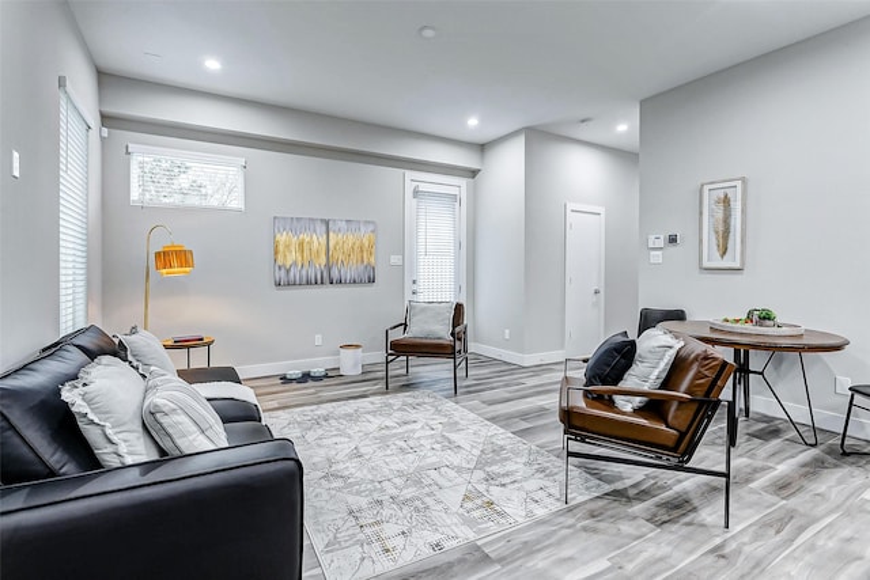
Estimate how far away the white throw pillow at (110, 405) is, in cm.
126.0
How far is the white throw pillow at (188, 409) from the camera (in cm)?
132.8
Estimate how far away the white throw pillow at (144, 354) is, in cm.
226.4
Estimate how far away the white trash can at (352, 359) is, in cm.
478.5
